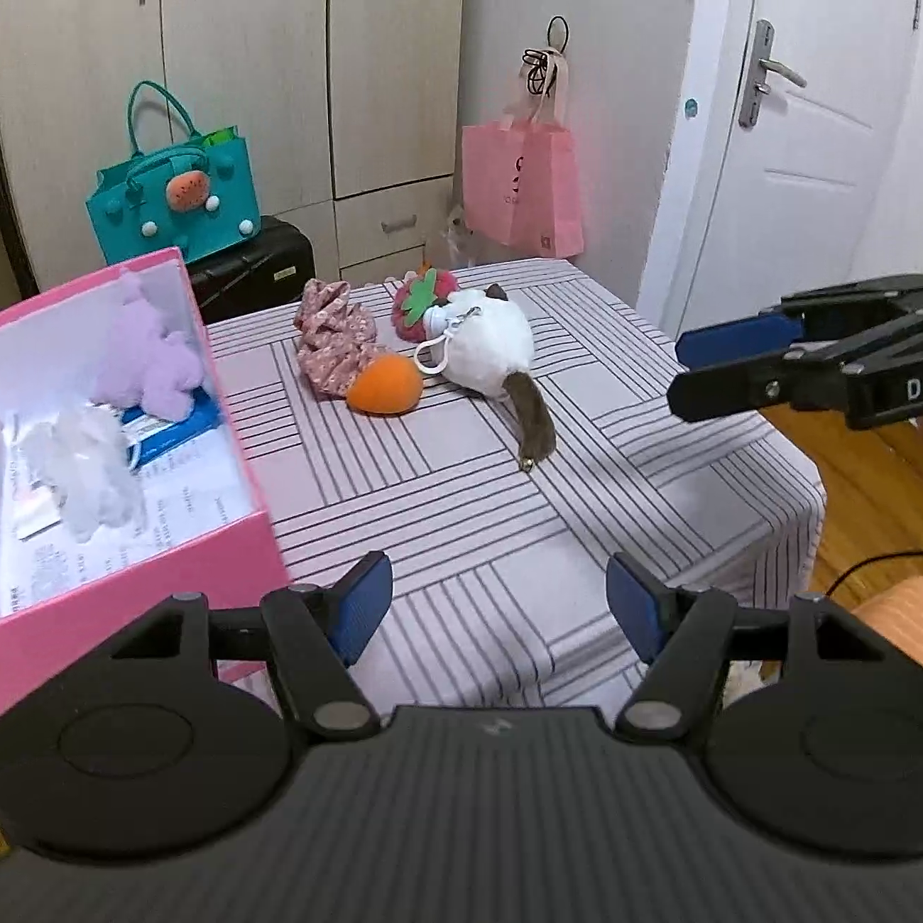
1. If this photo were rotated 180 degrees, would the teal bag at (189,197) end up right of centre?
yes
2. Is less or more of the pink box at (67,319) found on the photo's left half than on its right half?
more
